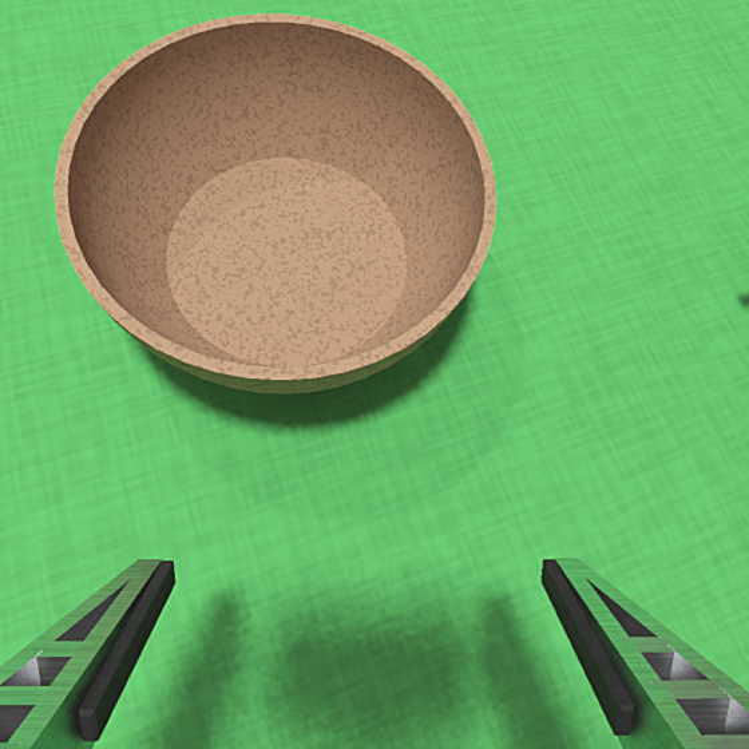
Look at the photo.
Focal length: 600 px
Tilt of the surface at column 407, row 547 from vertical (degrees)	90
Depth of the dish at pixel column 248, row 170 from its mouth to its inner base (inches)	1.7
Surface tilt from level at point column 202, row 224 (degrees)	0
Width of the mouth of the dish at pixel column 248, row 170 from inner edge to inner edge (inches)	4.6
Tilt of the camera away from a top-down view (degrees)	21
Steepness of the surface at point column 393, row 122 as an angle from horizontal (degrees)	70
